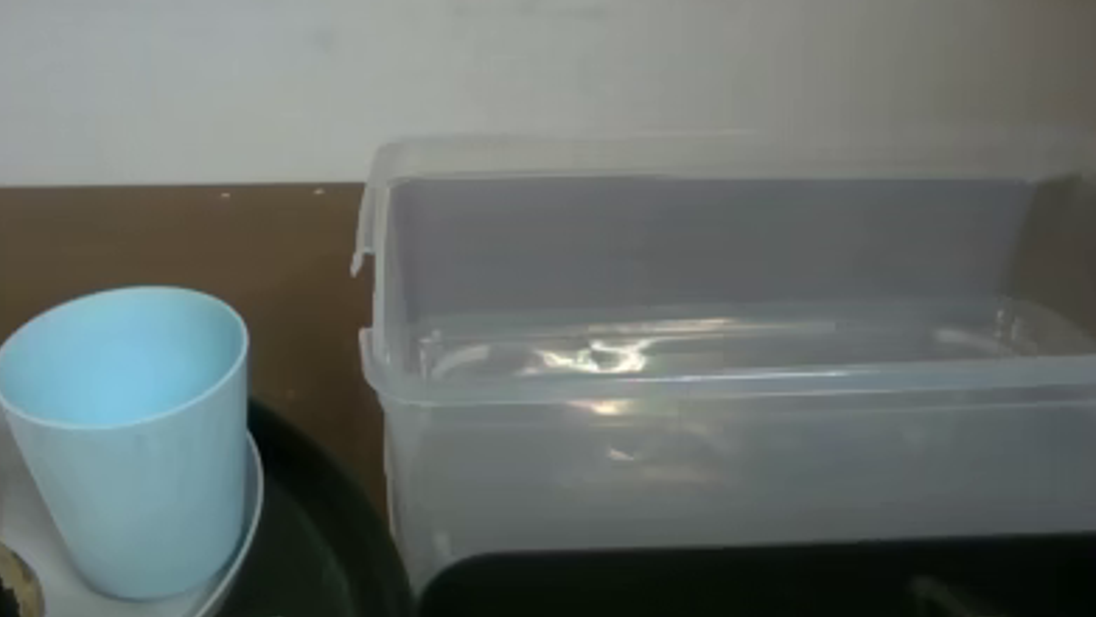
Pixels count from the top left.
In this image, is the light-blue cup narrower than 9 centimeters?
Yes.
What is the longest dimension of the light-blue cup? Reply in plain English.
The physical length of the light-blue cup comes to roughly 10.2 centimeters.
